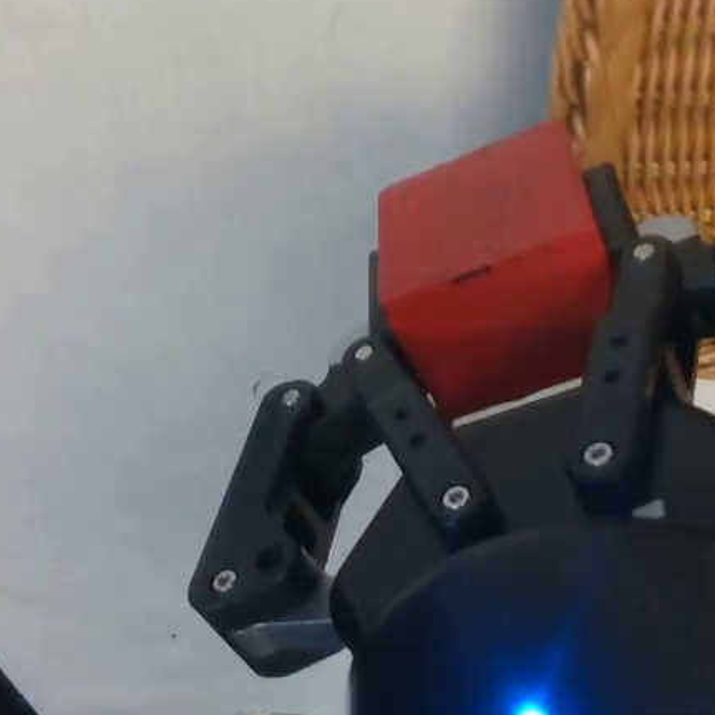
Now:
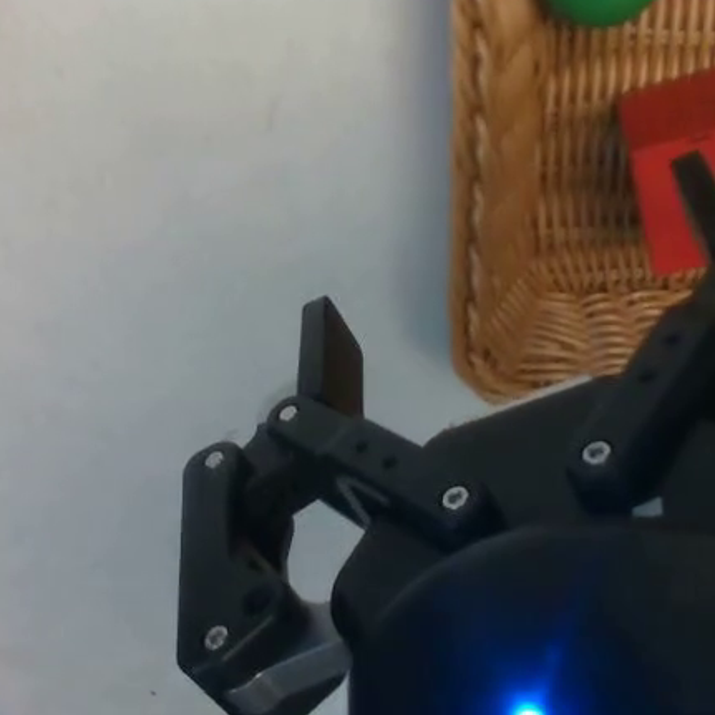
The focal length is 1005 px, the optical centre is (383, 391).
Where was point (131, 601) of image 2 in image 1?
[151, 543]
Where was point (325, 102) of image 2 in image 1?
[395, 9]
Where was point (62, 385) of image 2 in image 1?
[83, 319]
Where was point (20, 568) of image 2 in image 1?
[34, 507]
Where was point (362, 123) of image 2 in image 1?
[435, 35]
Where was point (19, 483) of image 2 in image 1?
[34, 421]
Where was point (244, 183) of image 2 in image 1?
[296, 101]
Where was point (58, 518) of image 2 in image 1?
[76, 458]
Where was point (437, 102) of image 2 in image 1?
[523, 12]
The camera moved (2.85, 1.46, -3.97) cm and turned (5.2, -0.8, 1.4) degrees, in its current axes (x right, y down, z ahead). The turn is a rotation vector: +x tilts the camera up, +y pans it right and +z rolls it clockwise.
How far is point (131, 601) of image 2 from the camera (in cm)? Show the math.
Same point in image 1: (151, 543)
Lens distortion: small
With the camera's turn undone = (151, 543) rotated by (-5.2, 0.8, -1.4) degrees = (167, 643)
Shift in y = 643 - 601 = 42 px
Pixels from centre = 643 - 391 = 252 px
Depth = (focal length × move down - pixels from centre × move ahead) / shift = (1005 × 1.46 - 252 × (-3.97)) / 42 = (1467.3 - (-1000.44)) / 42 = 2467.74 / 42 = 58.8 cm
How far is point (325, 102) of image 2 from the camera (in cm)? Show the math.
Same point in image 1: (395, 9)
Lens distortion: small
With the camera's turn undone = (395, 9) rotated by (-5.2, 0.8, -1.4) degrees = (401, 110)
Shift in x = 401 - 325 = 76 px
Pixels from centre = 401 - 383 = 18 px
Depth = (focal length × move right - pixels from centre × move ahead) / shift = (1005 × 2.85 - 18 × (-3.97)) / 76 = (2864.25 - (-71.46)) / 76 = 2935.71 / 76 = 38.6 cm
